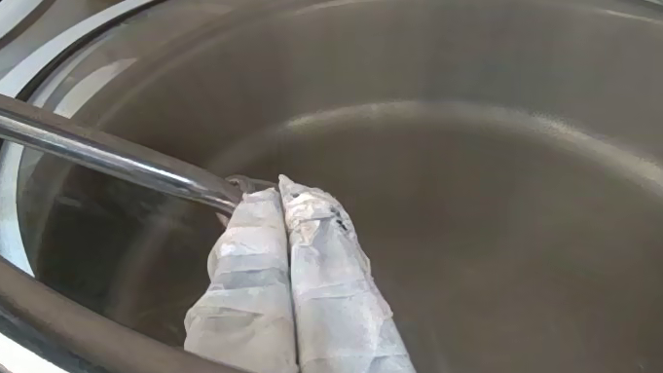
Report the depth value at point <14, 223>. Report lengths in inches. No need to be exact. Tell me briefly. It's roughly 7 in from the lens.
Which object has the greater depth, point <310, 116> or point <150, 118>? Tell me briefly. Farther: point <310, 116>
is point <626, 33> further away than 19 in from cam no
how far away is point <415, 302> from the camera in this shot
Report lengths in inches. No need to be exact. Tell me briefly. The depth is 11 in.
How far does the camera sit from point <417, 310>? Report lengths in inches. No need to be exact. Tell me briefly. 11 in.
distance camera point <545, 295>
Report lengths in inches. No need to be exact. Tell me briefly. It's roughly 11 in from the lens.
